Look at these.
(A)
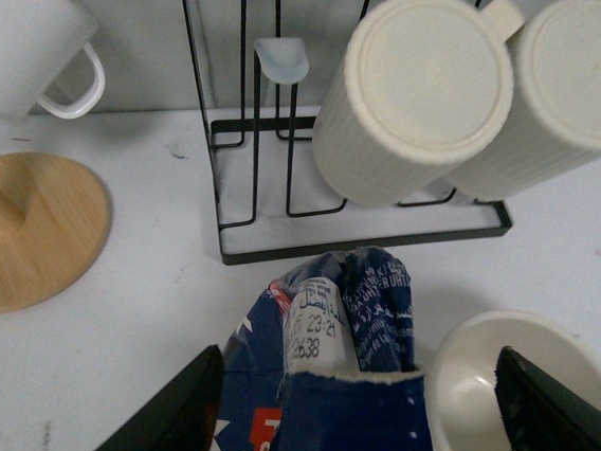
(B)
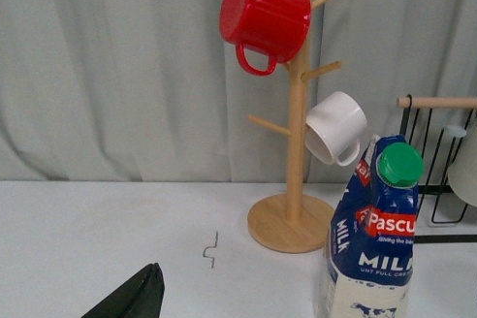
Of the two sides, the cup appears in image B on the right.
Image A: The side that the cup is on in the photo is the left.
